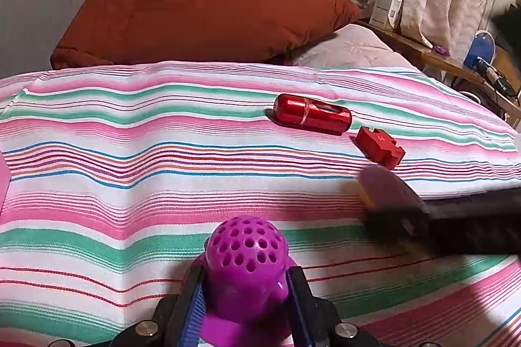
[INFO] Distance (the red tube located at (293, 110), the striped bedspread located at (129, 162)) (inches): 5
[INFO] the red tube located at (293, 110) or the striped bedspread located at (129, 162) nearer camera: striped bedspread
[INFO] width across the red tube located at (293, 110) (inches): 1
